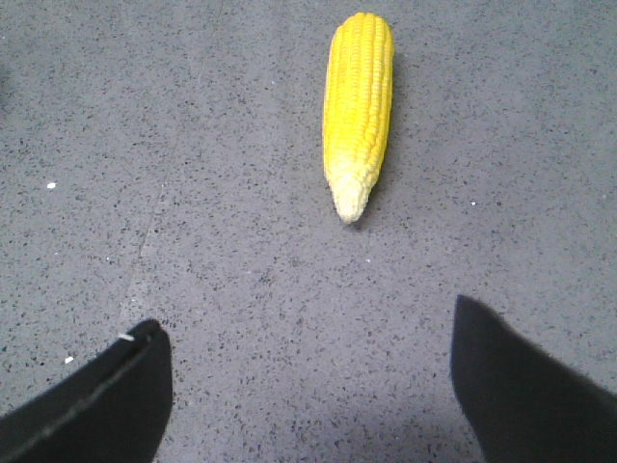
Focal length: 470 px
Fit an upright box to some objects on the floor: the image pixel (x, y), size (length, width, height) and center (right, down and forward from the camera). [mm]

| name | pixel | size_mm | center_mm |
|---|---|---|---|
| yellow corn cob | [359, 91] | [173, 46, 46] | [34, -82, 342] |

